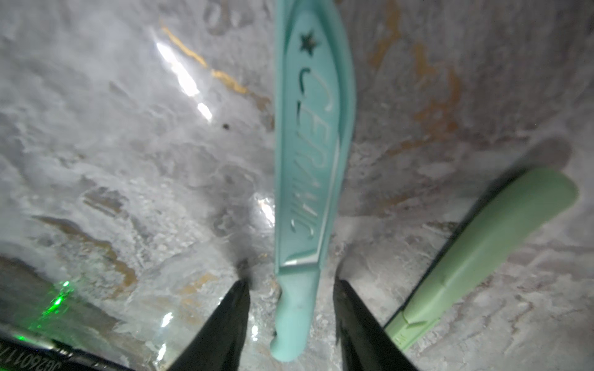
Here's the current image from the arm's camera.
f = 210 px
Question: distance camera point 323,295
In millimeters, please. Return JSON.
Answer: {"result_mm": 106}

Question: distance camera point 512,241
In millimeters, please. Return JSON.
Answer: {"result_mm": 74}

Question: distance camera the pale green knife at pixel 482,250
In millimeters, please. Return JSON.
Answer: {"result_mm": 76}

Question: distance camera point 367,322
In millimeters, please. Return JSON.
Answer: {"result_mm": 67}

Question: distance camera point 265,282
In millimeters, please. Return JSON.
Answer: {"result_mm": 98}

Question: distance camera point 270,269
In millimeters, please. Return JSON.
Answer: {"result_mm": 93}

